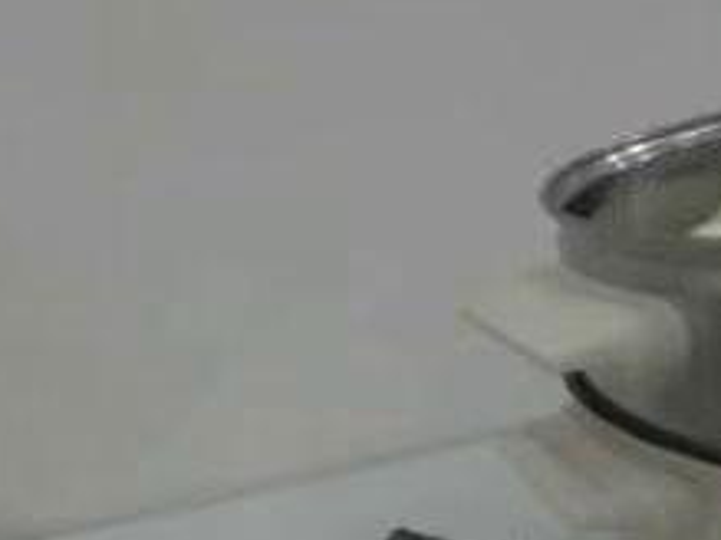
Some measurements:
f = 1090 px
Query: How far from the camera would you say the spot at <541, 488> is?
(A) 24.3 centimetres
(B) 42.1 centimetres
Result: B
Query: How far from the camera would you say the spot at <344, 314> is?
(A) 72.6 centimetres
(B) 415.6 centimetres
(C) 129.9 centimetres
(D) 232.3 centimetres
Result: A
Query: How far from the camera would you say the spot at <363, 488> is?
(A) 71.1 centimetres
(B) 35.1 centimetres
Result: A
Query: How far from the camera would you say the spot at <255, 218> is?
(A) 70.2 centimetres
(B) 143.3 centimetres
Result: A
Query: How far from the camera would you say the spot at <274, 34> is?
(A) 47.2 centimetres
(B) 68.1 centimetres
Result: B
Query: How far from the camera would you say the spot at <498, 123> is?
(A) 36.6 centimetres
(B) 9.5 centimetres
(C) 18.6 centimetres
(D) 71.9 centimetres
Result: D
